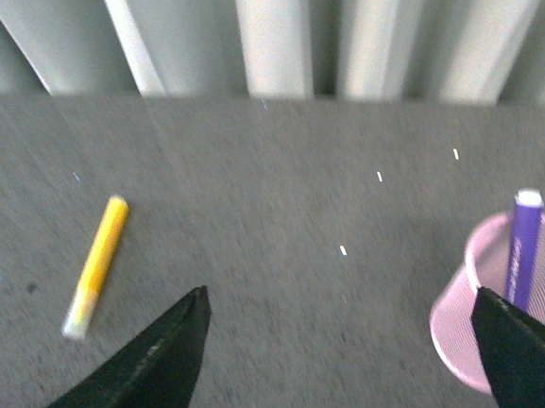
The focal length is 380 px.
How far is the yellow marker near (95, 269) from me, looking through this camera?
[1] 31.0 cm
[2] 51.8 cm
Answer: 1
Quick one: depth of the purple pen near (527, 203)?
[1] 65.6 cm
[2] 21.2 cm
[3] 37.3 cm
[4] 12.0 cm
Answer: 2
Actual length of the yellow marker near (95, 269), please.
[1] 8.7 cm
[2] 13.2 cm
Answer: 2
